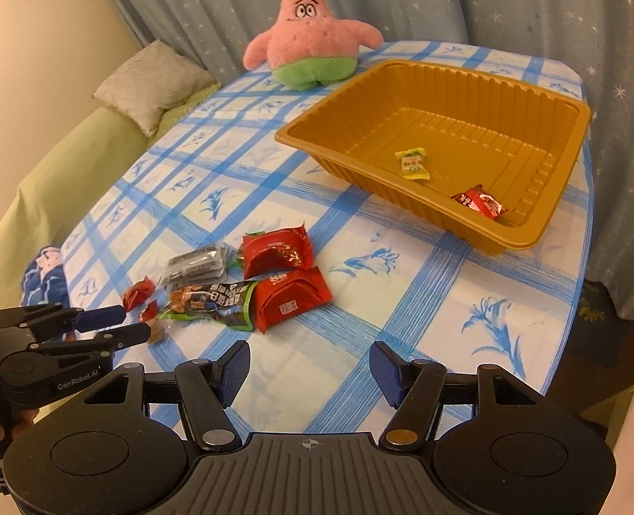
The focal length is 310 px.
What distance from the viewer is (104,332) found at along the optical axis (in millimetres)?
201

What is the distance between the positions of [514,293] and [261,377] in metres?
0.200

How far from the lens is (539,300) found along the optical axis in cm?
18.6

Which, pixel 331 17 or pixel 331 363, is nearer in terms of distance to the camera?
pixel 331 363

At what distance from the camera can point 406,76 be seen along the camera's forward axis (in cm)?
34.9

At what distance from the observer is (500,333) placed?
18.4 cm

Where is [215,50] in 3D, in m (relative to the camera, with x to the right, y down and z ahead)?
(-0.435, -0.910, 1.098)

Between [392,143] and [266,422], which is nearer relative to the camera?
[266,422]

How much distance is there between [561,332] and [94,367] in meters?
0.323

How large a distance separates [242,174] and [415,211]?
25.0 centimetres

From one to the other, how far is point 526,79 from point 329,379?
0.538m

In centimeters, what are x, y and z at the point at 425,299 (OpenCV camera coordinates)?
(8.0, 3.1, 22.1)

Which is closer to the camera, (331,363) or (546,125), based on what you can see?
(331,363)

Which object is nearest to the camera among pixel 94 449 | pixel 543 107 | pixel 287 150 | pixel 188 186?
pixel 94 449

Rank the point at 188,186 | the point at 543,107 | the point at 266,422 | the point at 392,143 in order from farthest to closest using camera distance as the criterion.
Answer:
1. the point at 188,186
2. the point at 392,143
3. the point at 543,107
4. the point at 266,422

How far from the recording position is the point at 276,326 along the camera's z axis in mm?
248

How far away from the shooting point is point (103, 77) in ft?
3.828

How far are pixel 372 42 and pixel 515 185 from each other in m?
0.397

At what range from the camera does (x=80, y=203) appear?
1.097 meters

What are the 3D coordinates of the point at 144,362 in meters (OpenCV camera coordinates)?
(-0.174, 0.105, 0.269)

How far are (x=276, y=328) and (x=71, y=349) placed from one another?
0.533 ft

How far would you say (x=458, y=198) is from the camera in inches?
10.11

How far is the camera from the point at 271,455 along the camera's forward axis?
5.0 centimetres
